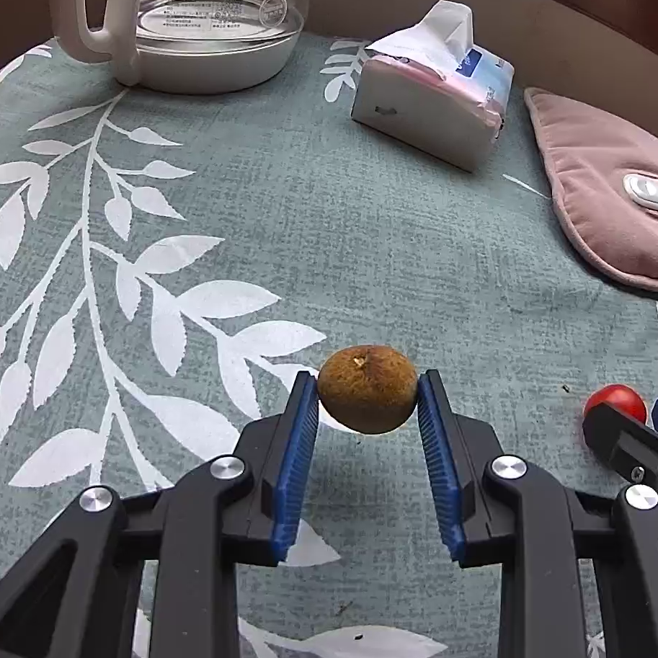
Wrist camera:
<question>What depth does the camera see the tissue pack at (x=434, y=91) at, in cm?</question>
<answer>25.0 cm.</answer>
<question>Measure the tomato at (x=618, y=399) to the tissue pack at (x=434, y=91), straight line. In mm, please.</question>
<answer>197 mm.</answer>
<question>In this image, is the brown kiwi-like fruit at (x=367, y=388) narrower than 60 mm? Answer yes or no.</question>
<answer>Yes.</answer>
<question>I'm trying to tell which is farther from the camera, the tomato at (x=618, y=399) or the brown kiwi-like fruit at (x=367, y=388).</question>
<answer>The tomato.</answer>
